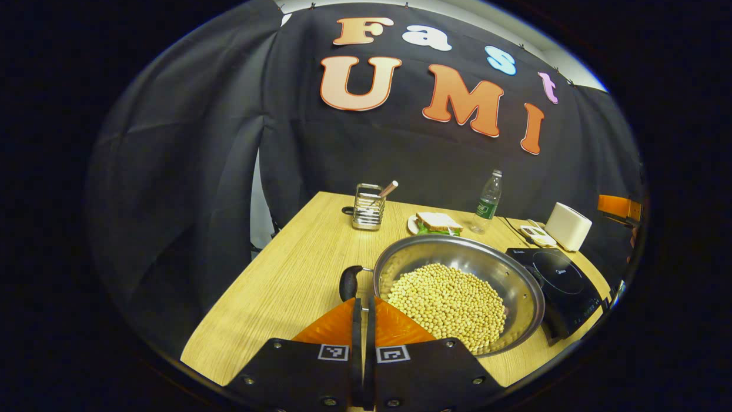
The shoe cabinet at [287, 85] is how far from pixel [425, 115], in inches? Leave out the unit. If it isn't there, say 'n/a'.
n/a
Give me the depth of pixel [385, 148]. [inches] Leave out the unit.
27.8
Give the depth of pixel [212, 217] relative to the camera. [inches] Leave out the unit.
20.5
